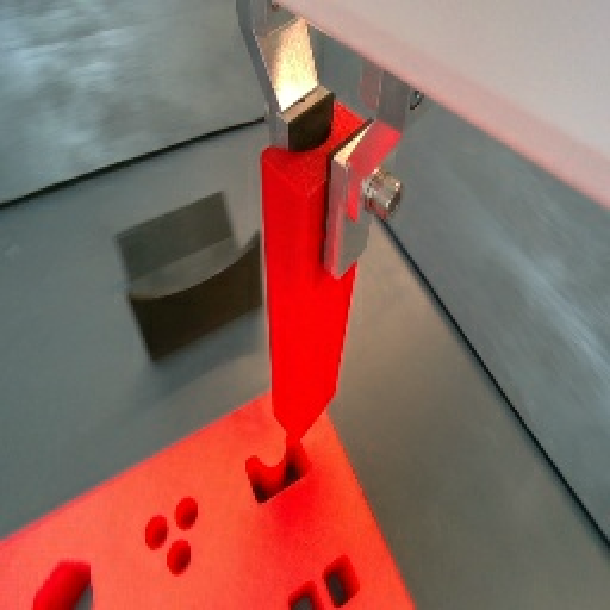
Assess if the point at (299, 251) is at a larger distance from the camera than the point at (475, 315). Format: JSON

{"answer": false}

Give me the depth of the point at (177, 75). (in mm) Format: JSON

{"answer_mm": 486}

Calculate the distance from the point at (422, 568) to the point at (177, 75). (in mm) Format: JSON

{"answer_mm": 498}

I'm trying to figure out if the point at (422, 568) or the point at (167, 375) is closer to the camera. Which? Format: JSON

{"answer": "point at (422, 568)"}

Would you say the point at (530, 506) lies more than 700 millimetres from where the camera is? Format: JSON

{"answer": false}

Work out how far the point at (554, 325) is from the camera's viewpoint. (in mm) Format: JSON

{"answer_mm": 332}

how far is it the point at (475, 315) to the point at (530, 506)
(in mm) Format: JSON

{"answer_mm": 136}

